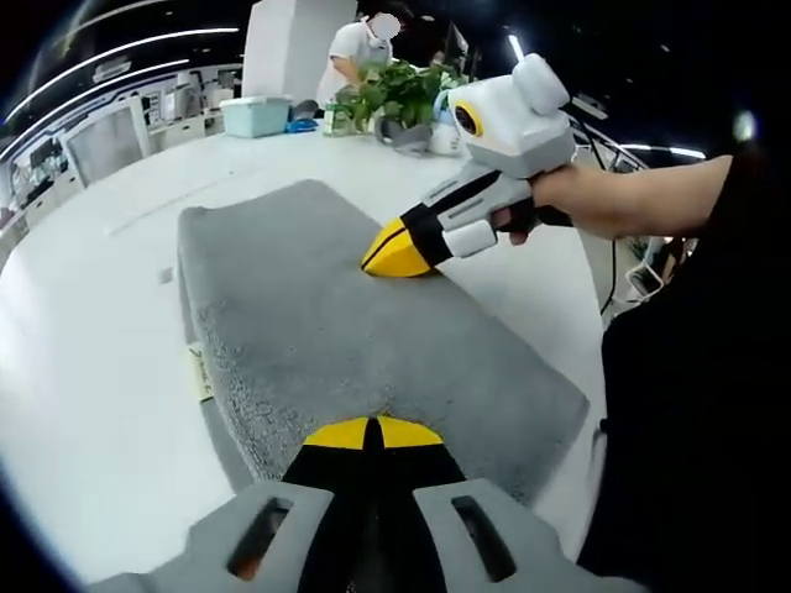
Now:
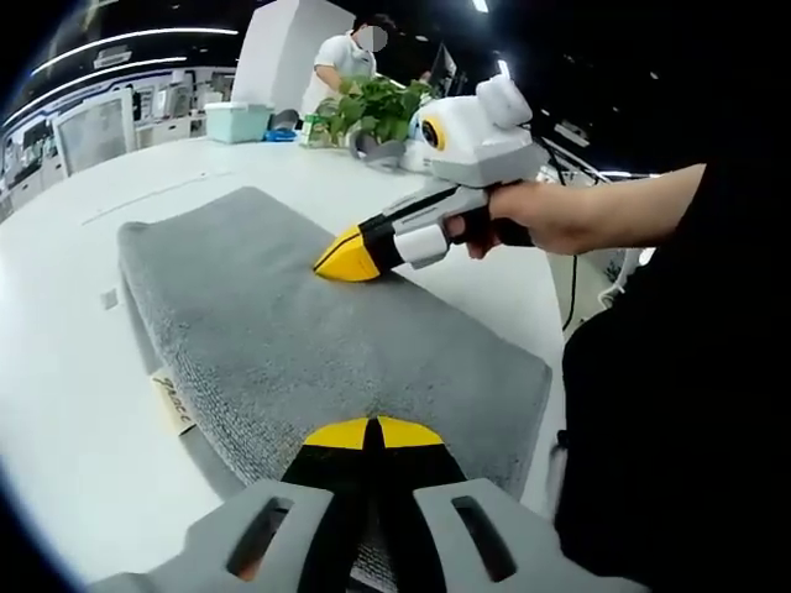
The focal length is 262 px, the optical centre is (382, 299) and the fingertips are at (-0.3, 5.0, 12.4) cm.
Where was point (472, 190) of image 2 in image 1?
[517, 181]
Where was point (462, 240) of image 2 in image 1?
[506, 229]
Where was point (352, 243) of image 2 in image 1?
[401, 239]
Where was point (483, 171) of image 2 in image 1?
[528, 161]
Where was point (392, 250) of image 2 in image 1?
[441, 246]
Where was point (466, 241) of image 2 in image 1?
[510, 231]
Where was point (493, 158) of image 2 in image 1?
[537, 148]
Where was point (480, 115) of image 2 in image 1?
[517, 101]
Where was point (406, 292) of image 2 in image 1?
[440, 287]
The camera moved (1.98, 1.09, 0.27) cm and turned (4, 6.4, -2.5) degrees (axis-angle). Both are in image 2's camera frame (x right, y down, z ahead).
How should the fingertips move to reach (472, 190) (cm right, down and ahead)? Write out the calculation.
In image 1: (517, 181)
Lens distortion: too large to triangulate
Depth ≈ 16.0 cm
Right of the camera ≈ 6.2 cm
Down from the camera ≈ -7.4 cm
From the fingertips = (right, down, depth) − fingertips = (6.2, -7.4, 16.0) − (-0.3, 5.0, 12.4) = (6.5, -12.4, 3.6) cm
Between the fingers? no
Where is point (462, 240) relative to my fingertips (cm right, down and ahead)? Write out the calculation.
In image 1: (506, 229)
Lens distortion: too large to triangulate
Depth ≈ 18.0 cm
Right of the camera ≈ 5.8 cm
Down from the camera ≈ -4.3 cm
From the fingertips = (right, down, depth) − fingertips = (5.8, -4.3, 18.0) − (-0.3, 5.0, 12.4) = (6.1, -9.3, 5.6) cm
Between the fingers? no
